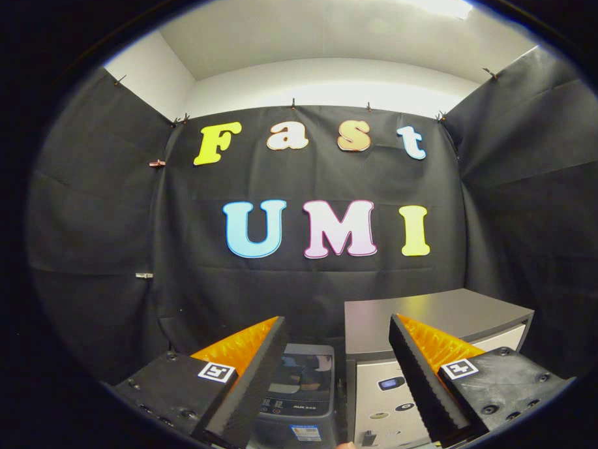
[request] the camera and pixel column 495, row 230 less than 0.4 m apart?
[reply] no
[request] Along the viewing direction, how far away is pixel column 382, row 145 (m)?
[reply] 1.117 m
[request] Need to know the nearer one: pixel column 433, row 163 or pixel column 493, row 138.
[reply] pixel column 493, row 138
[request] Depth of pixel column 348, row 76 minus depth of pixel column 318, row 305 (m)?
[reply] 0.382 m
